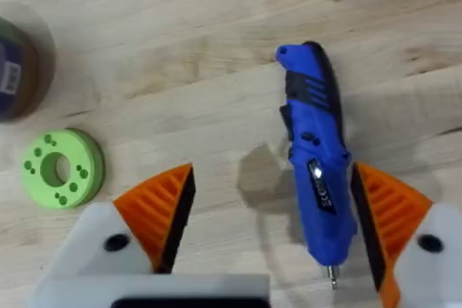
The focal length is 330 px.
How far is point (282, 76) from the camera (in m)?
0.33
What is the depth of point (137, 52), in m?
0.35
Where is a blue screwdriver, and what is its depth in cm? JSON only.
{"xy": [311, 111], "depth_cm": 28.6}
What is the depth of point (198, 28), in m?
0.34
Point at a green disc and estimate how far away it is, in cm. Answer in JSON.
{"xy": [58, 194], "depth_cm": 35.3}
